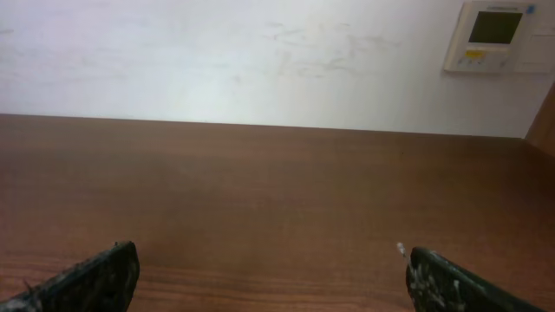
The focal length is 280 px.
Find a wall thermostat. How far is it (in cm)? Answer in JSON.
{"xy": [492, 31], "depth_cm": 54.5}
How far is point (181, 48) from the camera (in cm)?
55.8
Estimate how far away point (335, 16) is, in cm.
53.2
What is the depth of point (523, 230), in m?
0.36
